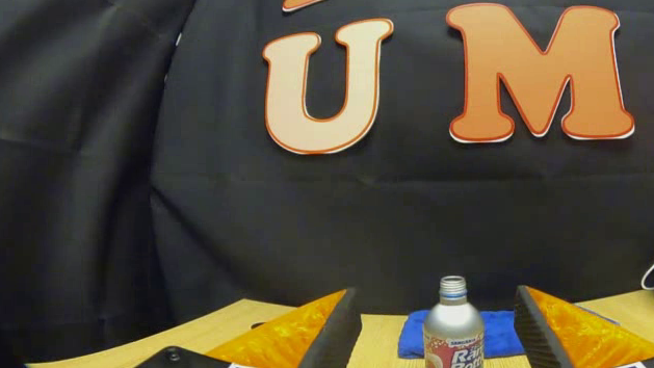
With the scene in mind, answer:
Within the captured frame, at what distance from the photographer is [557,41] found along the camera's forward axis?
1.498 feet

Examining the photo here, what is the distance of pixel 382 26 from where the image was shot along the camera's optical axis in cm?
59.8

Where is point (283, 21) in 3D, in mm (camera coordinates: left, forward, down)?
(134, 726, -438)

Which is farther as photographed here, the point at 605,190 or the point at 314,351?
the point at 605,190

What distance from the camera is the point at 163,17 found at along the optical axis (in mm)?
826

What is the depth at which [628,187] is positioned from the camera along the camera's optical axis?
0.428 metres

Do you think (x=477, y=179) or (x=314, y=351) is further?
(x=477, y=179)

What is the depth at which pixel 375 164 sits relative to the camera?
1.972 feet

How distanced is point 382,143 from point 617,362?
0.562 m

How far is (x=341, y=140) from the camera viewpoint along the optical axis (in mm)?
628

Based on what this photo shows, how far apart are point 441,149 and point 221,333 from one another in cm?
57.0

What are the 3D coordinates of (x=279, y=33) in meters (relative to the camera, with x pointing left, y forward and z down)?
(0.138, 0.725, -0.397)

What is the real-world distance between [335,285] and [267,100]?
18.07 inches

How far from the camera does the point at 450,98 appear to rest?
54.1 cm

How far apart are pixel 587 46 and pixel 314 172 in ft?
2.018

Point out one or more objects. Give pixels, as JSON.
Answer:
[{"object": "silver water bottle", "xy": [453, 347]}]

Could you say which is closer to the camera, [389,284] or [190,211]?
[389,284]

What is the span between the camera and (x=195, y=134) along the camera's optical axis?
0.787 metres
